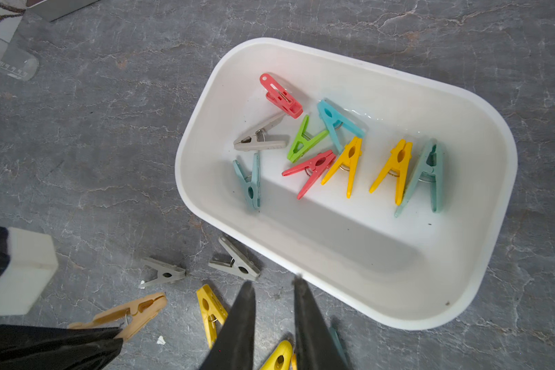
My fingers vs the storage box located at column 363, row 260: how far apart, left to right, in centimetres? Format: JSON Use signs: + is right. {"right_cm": 8.6}
